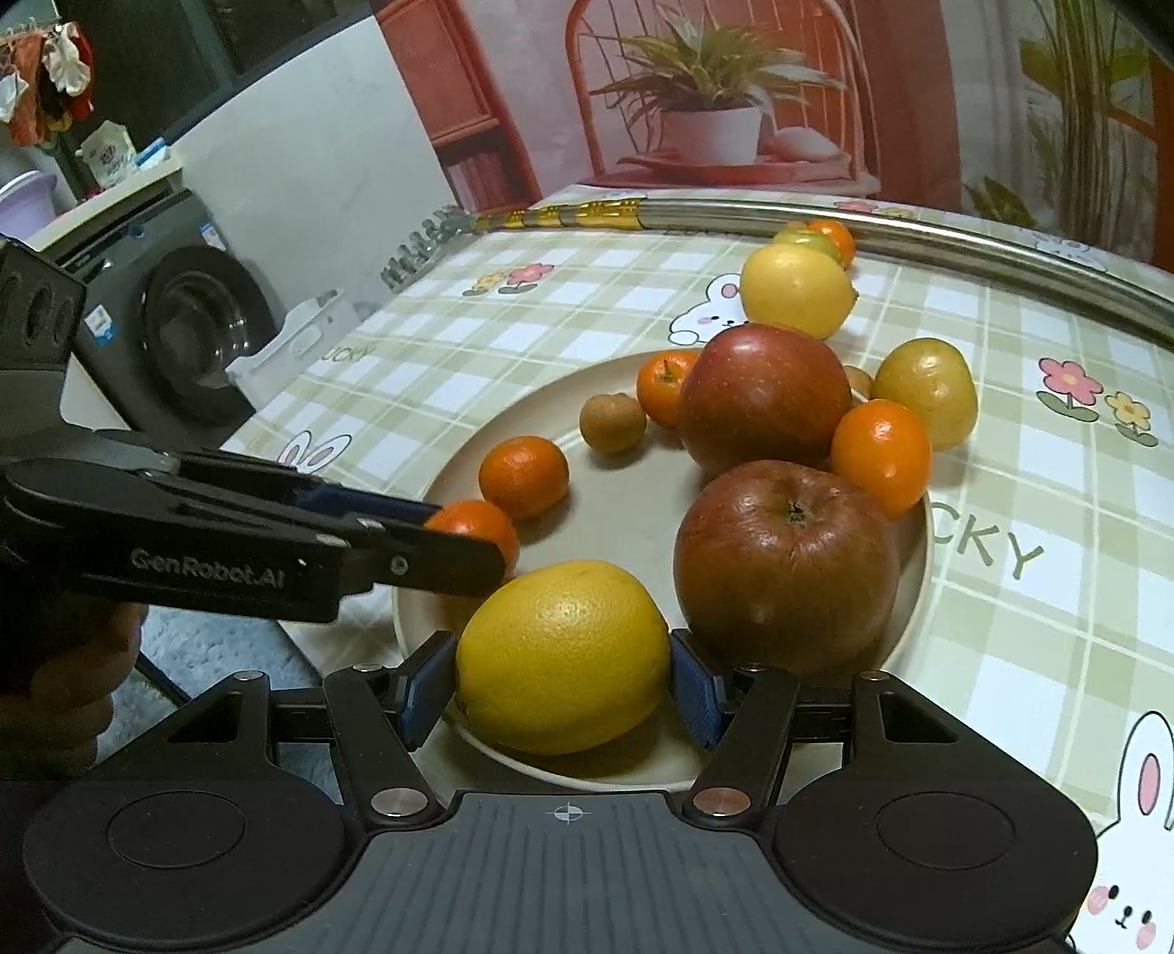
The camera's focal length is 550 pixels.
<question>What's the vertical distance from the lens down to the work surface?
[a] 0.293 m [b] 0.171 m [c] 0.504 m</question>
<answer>[b]</answer>
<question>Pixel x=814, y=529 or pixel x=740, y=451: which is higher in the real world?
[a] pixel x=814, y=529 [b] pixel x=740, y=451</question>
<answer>[a]</answer>
